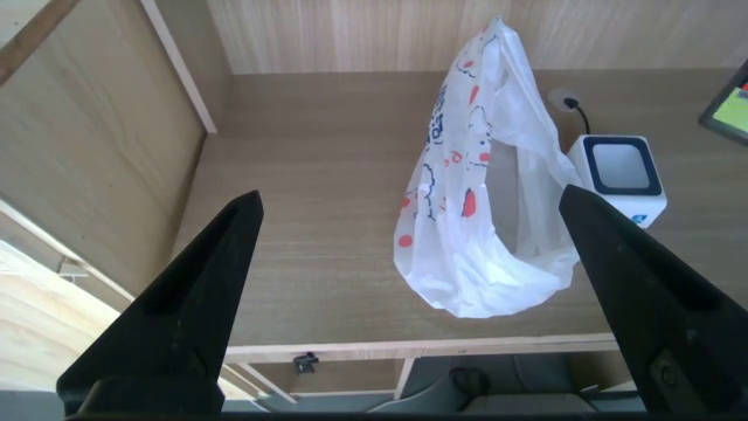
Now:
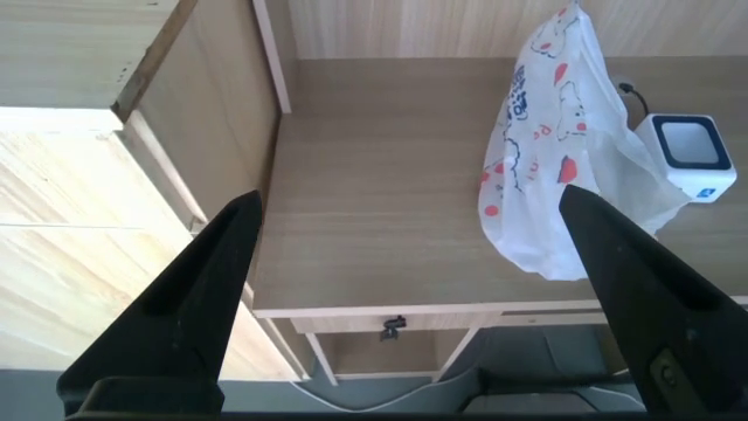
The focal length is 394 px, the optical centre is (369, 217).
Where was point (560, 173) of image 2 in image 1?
[464, 206]
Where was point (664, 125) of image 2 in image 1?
[595, 147]
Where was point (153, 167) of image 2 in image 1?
out of view
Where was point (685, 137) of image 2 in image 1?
[617, 160]
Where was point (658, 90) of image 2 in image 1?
[602, 106]
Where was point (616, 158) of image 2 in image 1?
[547, 182]
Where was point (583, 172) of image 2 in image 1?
[481, 207]
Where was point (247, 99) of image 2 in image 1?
[150, 124]
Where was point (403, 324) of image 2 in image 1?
[316, 359]
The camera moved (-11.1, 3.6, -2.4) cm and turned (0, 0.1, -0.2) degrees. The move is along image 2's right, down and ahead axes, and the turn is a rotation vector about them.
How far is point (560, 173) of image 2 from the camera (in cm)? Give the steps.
In image 1: (464, 206)
Lens distortion: small
Corrected for the turn = (464, 206) rotated by (0, -0.1, 0.2) degrees = (463, 206)
Shift in x = 463 - 560 = -97 px
Pixels from centre = 463 - 369 = 94 px
Depth = (focal length × move right - pixels from centre × move ahead) / shift = (394 × (-11.1) - 94 × (-2.4)) / (-97) = (-4373.4 - (-225.6)) / (-97) = -4147.8 / (-97) = 42.8 cm
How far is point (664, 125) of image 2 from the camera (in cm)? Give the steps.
In image 1: (595, 147)
Lens distortion: small
Corrected for the turn = (595, 147) rotated by (0, -0.1, 0.2) degrees = (594, 148)
Shift in x = 594 - 664 = -70 px
Pixels from centre = 594 - 369 = 225 px
Depth = (focal length × move right - pixels from centre × move ahead) / shift = (394 × (-11.1) - 225 × (-2.4)) / (-70) = (-4373.4 - (-540)) / (-70) = -3833.4 / (-70) = 54.8 cm
